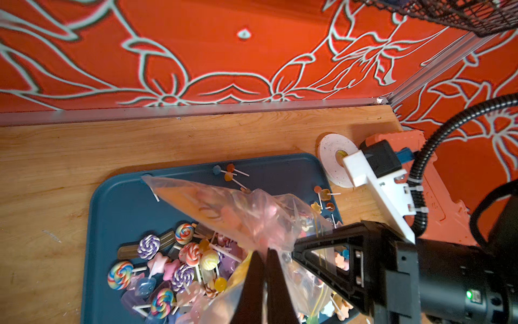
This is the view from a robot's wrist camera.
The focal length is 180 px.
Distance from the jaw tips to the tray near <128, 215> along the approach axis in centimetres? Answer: approx. 12.5 centimeters
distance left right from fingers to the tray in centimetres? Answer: left by 18.3 centimeters
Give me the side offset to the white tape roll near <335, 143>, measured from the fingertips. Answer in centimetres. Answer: right by 17.2 centimeters
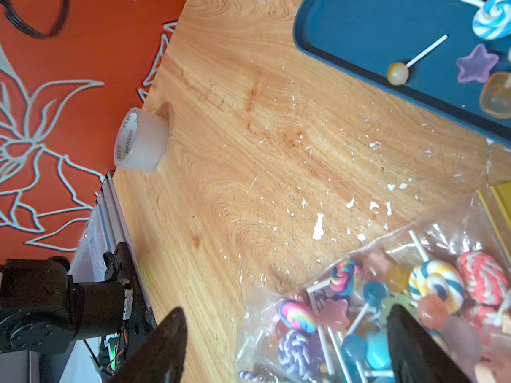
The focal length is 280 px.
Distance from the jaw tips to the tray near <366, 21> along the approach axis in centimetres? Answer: approx. 19.8 centimeters
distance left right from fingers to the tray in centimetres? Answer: right by 6.2 centimeters
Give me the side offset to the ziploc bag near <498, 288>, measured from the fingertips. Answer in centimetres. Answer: right by 10.4 centimeters
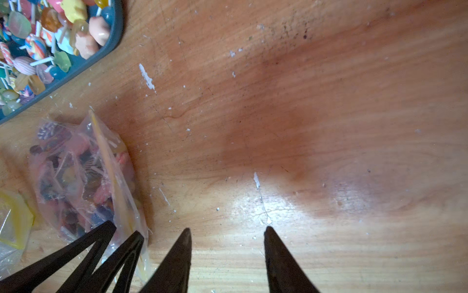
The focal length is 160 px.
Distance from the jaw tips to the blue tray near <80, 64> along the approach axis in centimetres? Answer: approx. 14.5 centimeters
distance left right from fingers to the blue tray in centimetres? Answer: left by 17.6 centimeters
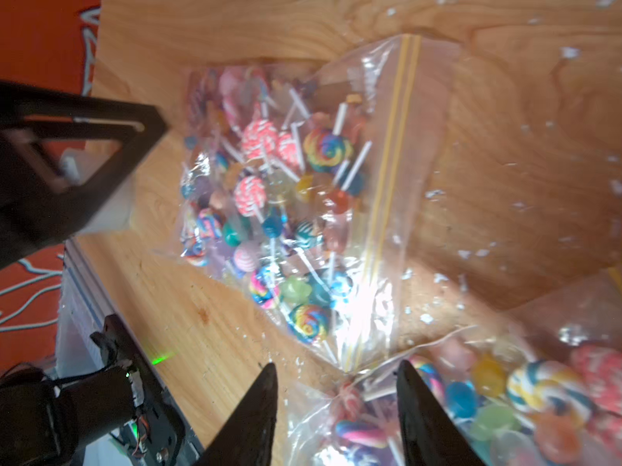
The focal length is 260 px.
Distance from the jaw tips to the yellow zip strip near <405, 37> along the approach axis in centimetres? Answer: approx. 11.0 centimeters
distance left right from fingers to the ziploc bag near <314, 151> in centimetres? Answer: left by 1.7 centimeters
